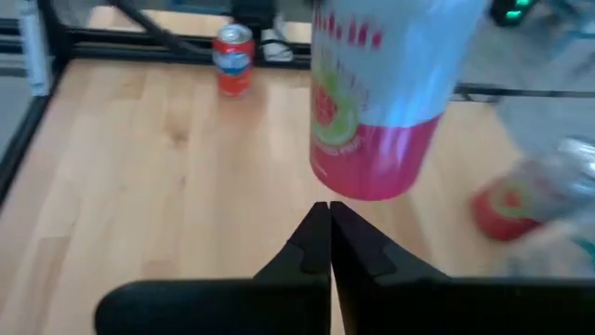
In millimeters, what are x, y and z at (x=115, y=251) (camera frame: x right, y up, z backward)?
(-240, -110, -396)

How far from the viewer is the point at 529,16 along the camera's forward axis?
2.864m

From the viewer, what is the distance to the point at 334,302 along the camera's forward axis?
1.340 feet

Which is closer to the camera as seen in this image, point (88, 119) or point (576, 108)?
point (88, 119)

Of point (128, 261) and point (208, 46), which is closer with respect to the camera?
point (128, 261)

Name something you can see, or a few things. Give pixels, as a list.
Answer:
- can (376, 112)

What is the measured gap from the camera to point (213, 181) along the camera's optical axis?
48.0 cm

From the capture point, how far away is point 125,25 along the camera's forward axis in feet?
2.114

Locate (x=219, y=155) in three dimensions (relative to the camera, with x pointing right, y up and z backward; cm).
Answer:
(-13.1, 2.0, -51.0)

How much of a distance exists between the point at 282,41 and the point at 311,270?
665mm

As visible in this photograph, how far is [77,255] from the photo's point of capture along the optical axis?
385 millimetres

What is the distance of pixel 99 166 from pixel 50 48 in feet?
0.908

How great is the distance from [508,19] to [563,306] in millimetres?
3562

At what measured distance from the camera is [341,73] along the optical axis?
0.116 m

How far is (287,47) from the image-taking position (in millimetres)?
665

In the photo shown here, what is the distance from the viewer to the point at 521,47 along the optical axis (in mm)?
2530

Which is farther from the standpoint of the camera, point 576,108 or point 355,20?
point 576,108
